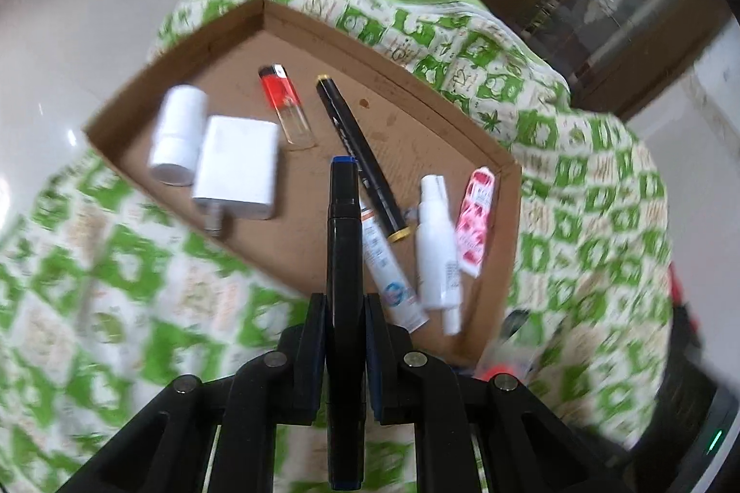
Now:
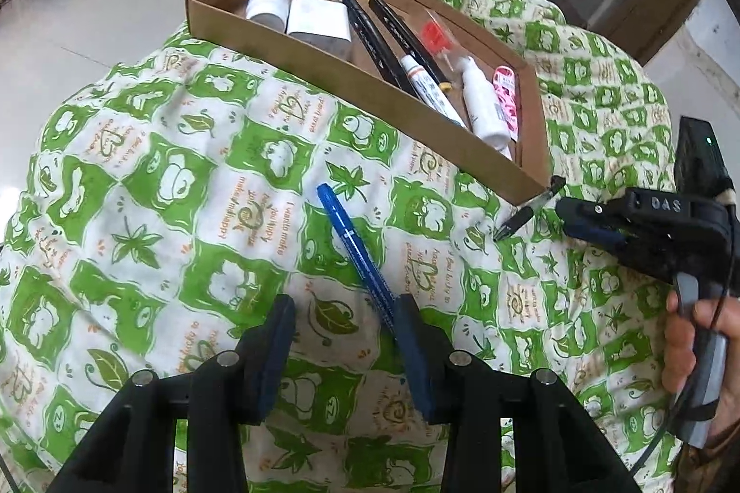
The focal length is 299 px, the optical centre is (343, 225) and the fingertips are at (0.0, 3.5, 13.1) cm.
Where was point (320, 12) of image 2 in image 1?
[239, 149]
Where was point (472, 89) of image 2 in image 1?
[426, 237]
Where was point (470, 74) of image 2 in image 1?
[429, 209]
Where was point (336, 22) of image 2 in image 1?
[256, 170]
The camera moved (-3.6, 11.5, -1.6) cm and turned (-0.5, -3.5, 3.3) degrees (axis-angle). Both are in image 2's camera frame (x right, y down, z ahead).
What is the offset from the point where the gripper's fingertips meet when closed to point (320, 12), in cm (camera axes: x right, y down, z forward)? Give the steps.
Match in image 1: (239, 149)
Lens distortion: too large to triangulate
Depth ≈ 17.8 cm
Right of the camera ≈ -1.7 cm
Down from the camera ≈ -15.7 cm
From the fingertips = (right, down, depth) - fingertips = (-1.7, -15.7, 17.8) - (0.0, 3.5, 13.1) = (-1.7, -19.2, 4.7) cm
Is that point where the fingertips would close? no
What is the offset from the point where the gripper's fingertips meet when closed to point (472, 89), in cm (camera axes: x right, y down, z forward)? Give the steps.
Match in image 1: (426, 237)
Lens distortion: too large to triangulate
Depth ≈ 20.9 cm
Right of the camera ≈ 10.5 cm
Down from the camera ≈ -11.1 cm
From the fingertips = (right, down, depth) - fingertips = (10.5, -11.1, 20.9) - (0.0, 3.5, 13.1) = (10.5, -14.6, 7.8) cm
Is that point where the fingertips would close? no
